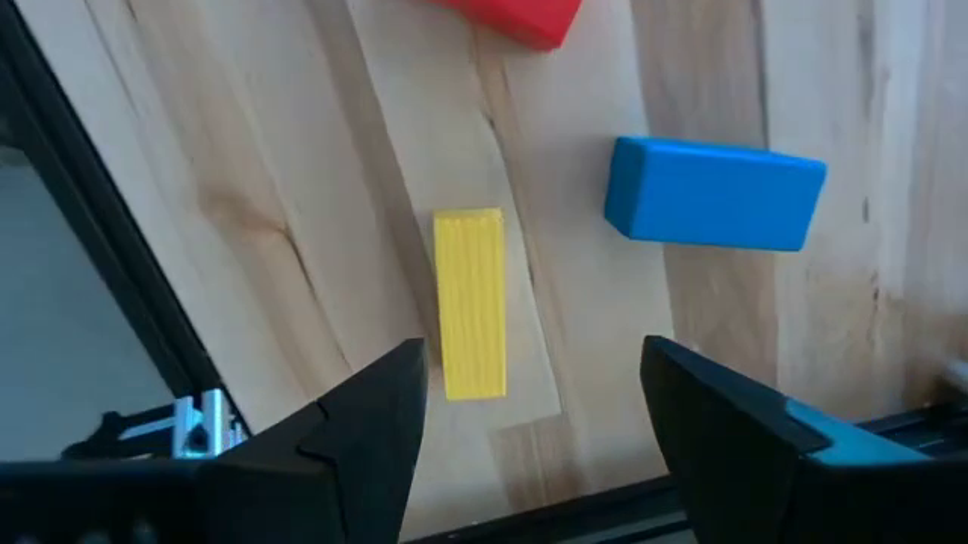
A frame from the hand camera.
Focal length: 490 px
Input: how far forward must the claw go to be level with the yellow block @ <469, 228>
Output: ~6.7 cm
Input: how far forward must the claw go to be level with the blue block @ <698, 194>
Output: ~5.7 cm
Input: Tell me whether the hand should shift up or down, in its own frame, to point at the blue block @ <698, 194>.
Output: up
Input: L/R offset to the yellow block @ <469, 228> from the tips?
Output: left by 1.8 cm
